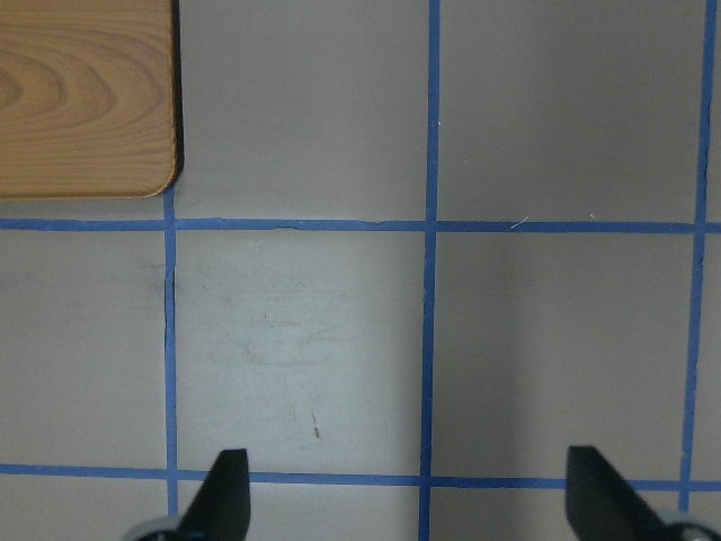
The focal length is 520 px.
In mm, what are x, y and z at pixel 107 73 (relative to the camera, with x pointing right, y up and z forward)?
(-235, 178, 474)

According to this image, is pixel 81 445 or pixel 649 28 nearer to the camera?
pixel 649 28

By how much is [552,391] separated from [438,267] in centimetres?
15.6

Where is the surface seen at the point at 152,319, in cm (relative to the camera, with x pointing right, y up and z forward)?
(-20.0, -4.7, 48.9)

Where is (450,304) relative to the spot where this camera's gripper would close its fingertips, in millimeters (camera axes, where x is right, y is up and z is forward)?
(66, 26, 319)

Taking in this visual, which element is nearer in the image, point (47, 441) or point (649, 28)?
point (649, 28)

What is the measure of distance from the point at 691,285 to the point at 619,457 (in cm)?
17.1

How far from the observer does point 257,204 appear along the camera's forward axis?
1.572 ft

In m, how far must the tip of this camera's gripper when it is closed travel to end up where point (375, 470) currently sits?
0.356

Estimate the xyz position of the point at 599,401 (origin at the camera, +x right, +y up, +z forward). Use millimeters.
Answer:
(216, -122, 480)

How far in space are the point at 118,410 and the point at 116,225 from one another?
0.576 feet

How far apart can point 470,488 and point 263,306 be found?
0.259 m

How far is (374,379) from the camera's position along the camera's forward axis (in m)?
0.486

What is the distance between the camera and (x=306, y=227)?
479 mm

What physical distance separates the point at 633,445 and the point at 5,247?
0.617m

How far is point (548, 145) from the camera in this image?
0.467m

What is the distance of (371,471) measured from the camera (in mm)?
492

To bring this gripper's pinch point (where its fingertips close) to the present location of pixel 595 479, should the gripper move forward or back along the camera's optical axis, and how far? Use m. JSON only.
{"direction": "back", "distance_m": 0.033}

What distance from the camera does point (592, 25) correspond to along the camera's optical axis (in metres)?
0.459

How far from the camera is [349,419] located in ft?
1.604

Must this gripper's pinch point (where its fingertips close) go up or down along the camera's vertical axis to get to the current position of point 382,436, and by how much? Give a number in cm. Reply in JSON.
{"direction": "down", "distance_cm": 9.8}

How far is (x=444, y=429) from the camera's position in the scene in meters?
0.487

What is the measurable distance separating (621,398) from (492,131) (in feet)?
0.892

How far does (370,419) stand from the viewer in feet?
1.602
